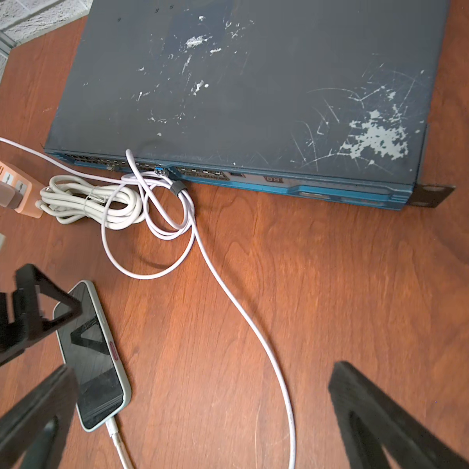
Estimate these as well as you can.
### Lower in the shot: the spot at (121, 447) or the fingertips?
the spot at (121, 447)

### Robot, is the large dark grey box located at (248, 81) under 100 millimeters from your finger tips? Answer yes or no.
no

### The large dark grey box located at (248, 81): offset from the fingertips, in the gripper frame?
38 millimeters to the right, then 95 millimeters up, then 221 millimeters forward

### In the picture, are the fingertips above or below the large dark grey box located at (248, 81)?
below

